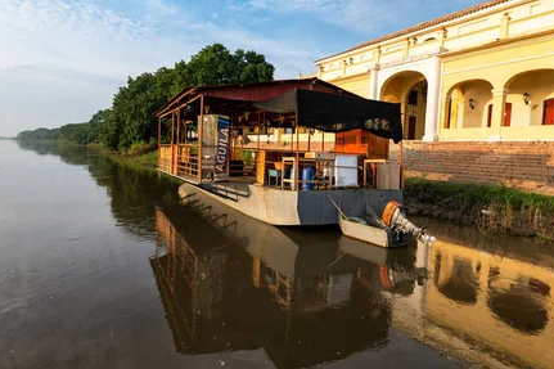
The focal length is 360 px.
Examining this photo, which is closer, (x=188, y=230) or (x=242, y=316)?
(x=242, y=316)

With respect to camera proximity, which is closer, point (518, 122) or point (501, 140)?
point (501, 140)

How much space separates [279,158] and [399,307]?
6067mm

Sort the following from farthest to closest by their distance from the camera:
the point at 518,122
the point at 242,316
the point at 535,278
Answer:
the point at 518,122, the point at 535,278, the point at 242,316

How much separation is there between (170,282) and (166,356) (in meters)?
2.28

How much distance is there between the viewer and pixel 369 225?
9.16m

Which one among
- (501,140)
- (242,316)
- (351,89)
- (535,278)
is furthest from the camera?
(351,89)

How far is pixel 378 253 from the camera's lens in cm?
819

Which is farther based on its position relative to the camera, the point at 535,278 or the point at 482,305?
the point at 535,278

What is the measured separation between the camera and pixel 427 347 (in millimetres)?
4508

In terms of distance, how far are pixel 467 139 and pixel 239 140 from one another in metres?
11.2

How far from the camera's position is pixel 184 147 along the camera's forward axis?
1300cm

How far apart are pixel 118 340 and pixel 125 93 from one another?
166ft

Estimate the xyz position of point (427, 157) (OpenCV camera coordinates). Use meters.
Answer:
(6.77, -1.24, 15.98)

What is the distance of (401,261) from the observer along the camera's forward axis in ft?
25.6

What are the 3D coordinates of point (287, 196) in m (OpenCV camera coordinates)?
(0.26, 0.28, 9.15)

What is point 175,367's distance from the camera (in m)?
4.00

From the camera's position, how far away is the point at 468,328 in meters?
4.97

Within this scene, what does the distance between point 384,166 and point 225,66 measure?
2376cm

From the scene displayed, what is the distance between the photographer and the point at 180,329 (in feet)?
15.7

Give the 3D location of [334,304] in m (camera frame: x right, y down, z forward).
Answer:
(0.90, 1.85, 5.68)

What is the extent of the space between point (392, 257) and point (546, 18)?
13.1m

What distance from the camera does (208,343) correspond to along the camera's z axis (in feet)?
14.7
